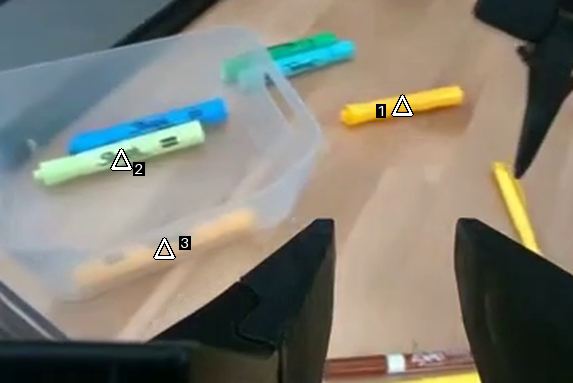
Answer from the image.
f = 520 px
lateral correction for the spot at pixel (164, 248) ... 12.2 centimetres left
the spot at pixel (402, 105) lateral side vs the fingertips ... Right
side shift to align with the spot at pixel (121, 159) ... 17.0 centimetres left
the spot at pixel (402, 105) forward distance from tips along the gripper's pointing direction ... 35.7 centimetres
